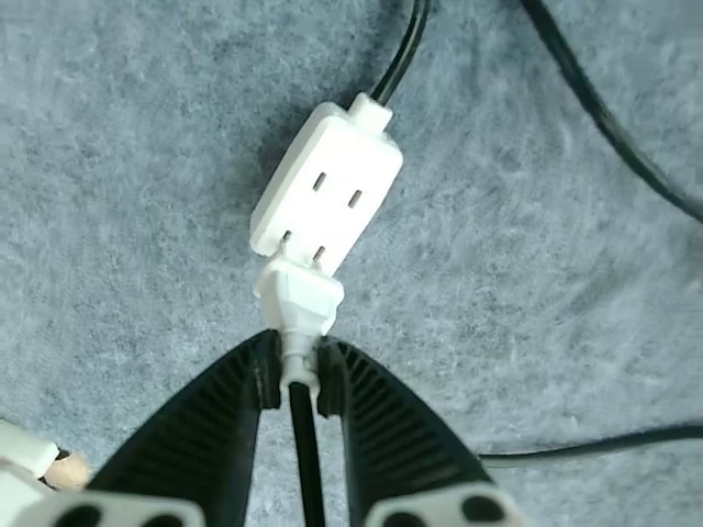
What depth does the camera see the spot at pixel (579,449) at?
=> 0.240 m.
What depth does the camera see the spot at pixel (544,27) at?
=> 0.154 m.
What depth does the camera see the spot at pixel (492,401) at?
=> 0.225 m.
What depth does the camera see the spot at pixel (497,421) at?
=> 0.230 m.
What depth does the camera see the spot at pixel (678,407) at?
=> 0.230 m.
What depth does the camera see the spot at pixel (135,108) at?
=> 0.168 m.
